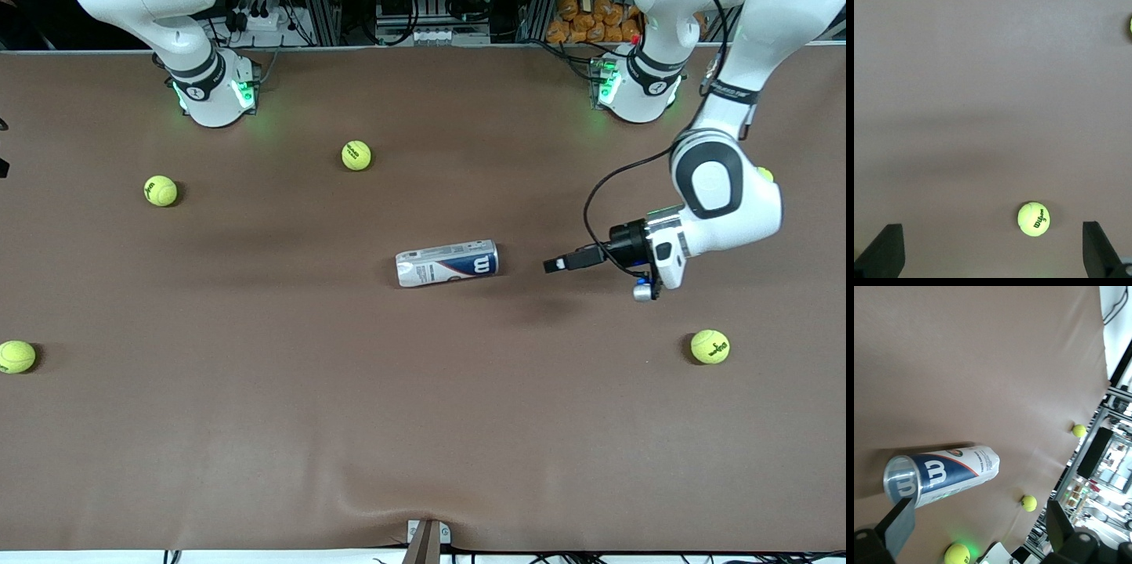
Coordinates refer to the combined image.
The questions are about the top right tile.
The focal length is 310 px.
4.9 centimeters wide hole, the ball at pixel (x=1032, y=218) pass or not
No.
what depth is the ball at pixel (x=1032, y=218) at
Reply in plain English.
The distance from the camera to the ball at pixel (x=1032, y=218) is 62.0 centimeters.
